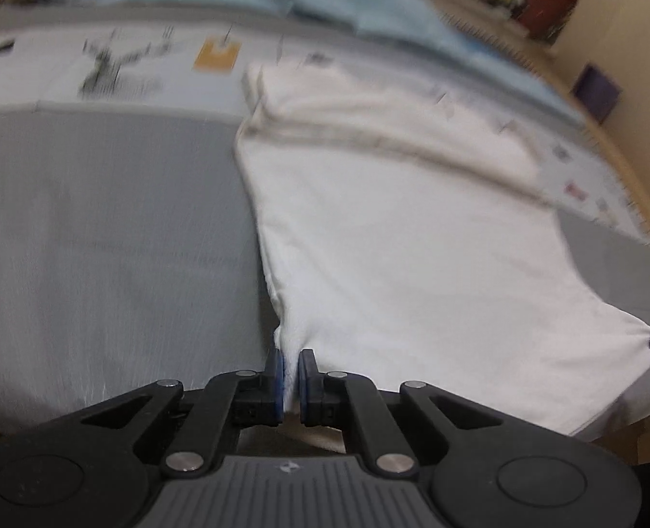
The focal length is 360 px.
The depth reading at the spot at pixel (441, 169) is 17.5 in.
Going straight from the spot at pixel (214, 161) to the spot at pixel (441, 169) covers 11.3 in.
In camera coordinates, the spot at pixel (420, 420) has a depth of 3.2 in.
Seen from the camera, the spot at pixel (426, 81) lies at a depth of 25.0 in.
